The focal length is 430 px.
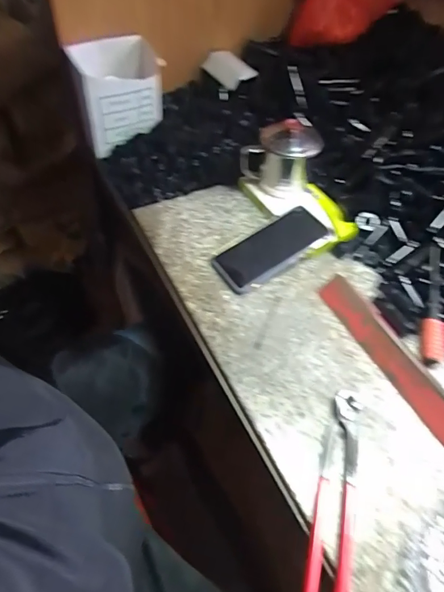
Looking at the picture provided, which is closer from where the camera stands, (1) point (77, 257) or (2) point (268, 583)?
(2) point (268, 583)

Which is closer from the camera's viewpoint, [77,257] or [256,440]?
[256,440]

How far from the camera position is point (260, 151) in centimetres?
60.7

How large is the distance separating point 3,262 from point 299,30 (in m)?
1.132

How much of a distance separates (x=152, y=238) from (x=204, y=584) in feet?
1.459

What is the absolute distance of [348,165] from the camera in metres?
0.679

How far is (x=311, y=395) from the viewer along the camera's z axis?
18.77 inches

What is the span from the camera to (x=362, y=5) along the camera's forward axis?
72.6 centimetres

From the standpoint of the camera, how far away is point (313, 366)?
1.630 feet

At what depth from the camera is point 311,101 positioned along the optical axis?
2.470 ft

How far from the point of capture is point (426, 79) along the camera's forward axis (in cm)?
70.6

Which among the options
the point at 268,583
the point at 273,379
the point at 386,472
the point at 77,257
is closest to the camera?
the point at 386,472

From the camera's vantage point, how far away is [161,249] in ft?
1.967

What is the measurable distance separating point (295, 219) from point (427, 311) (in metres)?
0.222

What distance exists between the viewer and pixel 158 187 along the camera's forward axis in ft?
2.232

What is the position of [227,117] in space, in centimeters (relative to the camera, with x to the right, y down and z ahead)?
(0.9, -29.8, 71.0)

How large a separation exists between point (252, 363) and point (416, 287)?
0.250m

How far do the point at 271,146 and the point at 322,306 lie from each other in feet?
0.815

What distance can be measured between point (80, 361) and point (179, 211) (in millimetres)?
275

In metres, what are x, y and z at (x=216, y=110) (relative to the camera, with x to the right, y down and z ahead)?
(-0.009, -0.317, 0.727)

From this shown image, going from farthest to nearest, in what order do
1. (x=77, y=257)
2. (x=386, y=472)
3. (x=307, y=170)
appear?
(x=77, y=257), (x=307, y=170), (x=386, y=472)

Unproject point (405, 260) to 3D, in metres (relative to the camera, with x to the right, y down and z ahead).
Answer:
(0.253, -0.049, 0.589)
